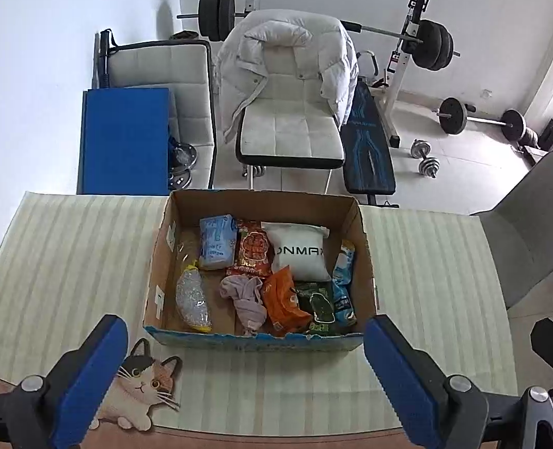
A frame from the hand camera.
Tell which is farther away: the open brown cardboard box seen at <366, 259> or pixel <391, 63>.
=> pixel <391, 63>
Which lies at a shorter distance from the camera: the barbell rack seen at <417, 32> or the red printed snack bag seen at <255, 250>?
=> the red printed snack bag
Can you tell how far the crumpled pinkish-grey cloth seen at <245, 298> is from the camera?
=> 0.503 metres
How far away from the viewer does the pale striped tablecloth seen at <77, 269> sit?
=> 0.542 metres
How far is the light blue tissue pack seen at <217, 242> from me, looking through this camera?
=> 0.543 metres
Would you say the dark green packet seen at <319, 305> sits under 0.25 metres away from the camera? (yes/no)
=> no
